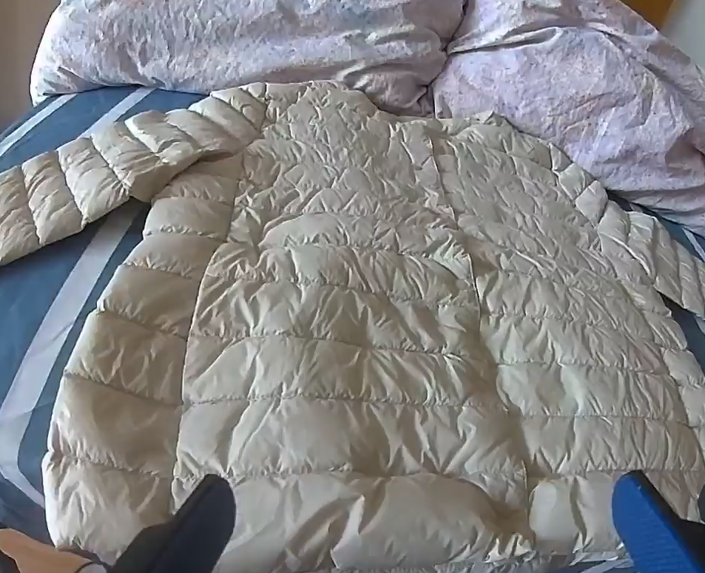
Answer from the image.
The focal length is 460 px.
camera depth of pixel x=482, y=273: 0.365 meters
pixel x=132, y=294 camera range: 0.277 meters
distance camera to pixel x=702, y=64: 0.615 meters
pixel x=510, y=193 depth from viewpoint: 0.504 meters
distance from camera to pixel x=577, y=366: 0.310 meters
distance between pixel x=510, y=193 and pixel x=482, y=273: 0.186 meters
